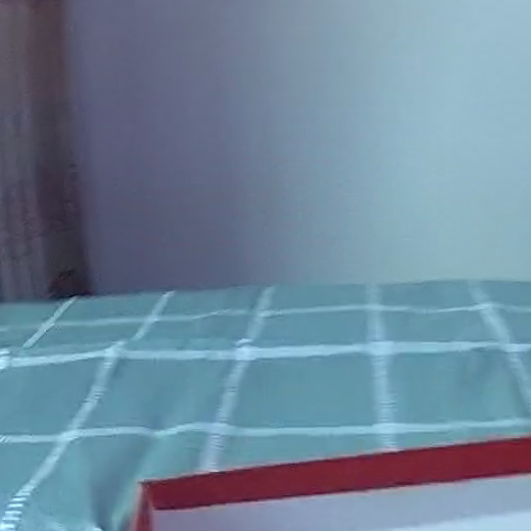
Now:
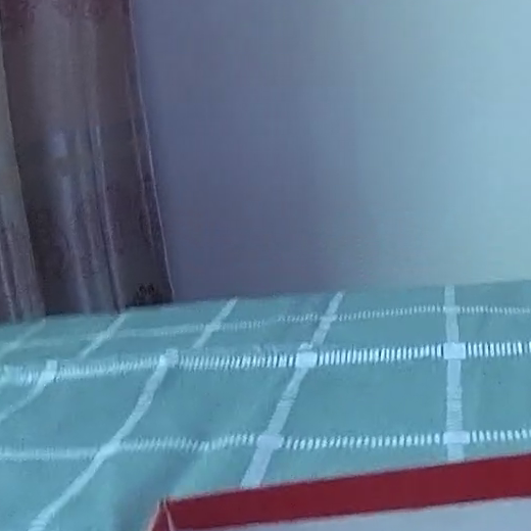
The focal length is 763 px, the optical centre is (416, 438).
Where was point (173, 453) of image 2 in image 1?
[132, 439]
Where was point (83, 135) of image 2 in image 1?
[13, 120]
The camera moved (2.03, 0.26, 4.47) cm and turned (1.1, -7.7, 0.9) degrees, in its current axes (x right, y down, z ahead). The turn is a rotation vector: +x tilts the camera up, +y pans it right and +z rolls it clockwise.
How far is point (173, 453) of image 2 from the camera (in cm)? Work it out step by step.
Same point in image 1: (132, 439)
Lens distortion: too large to triangulate
Depth by eye ≈ 36.7 cm
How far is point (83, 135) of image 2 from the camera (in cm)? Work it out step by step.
Same point in image 1: (13, 120)
Lens distortion: too large to triangulate
Depth by eye ≈ 109.7 cm
